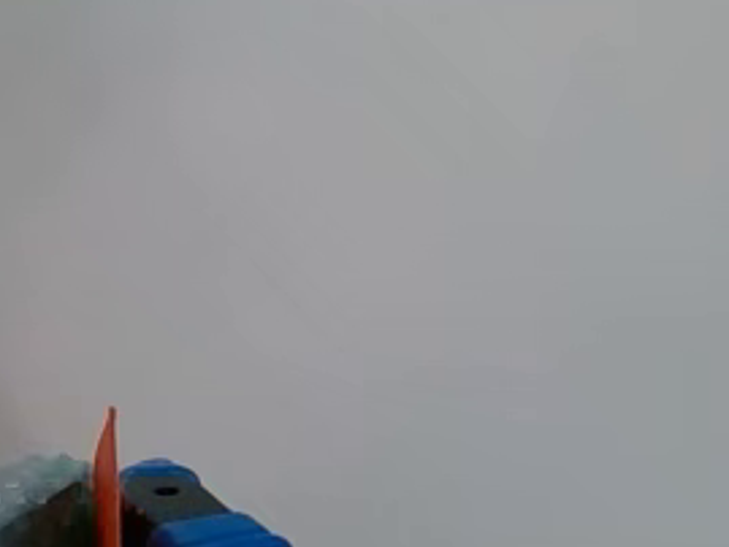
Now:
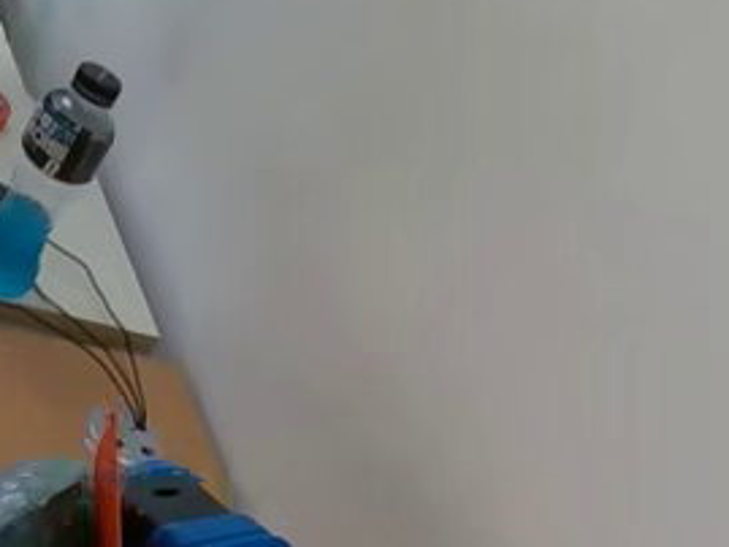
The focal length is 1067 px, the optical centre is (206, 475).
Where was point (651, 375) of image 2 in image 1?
[112, 222]
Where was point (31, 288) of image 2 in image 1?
out of view
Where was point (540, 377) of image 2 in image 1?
[30, 228]
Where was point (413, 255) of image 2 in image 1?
out of view
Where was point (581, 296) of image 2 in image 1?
[62, 157]
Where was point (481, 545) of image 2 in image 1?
out of view
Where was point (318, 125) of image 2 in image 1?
out of view
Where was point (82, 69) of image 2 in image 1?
out of view
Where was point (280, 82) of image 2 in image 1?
out of view
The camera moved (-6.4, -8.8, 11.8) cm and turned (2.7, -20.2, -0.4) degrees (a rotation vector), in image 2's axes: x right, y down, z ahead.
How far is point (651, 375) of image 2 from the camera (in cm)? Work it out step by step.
Same point in image 1: (112, 222)
Lens distortion: small
Corrected for the turn = (112, 222) rotated by (-2.7, 20.2, 0.4) degrees = (496, 268)
Parallax in x = 496 - 651 = -155 px
Pixels from centre = 496 - 206 = 290 px
Depth = (focal length · move right - pixels from centre · move ahead) / parallax = (1067 · (-6.4) - 290 · 11.8) / (-155) = (-6828.8 - 3422) / (-155) = -10250.8 / (-155) = 66.1 cm
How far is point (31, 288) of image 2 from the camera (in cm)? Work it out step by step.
Same point in image 1: out of view, so can't triangulate
Depth ≈ 98.7 cm
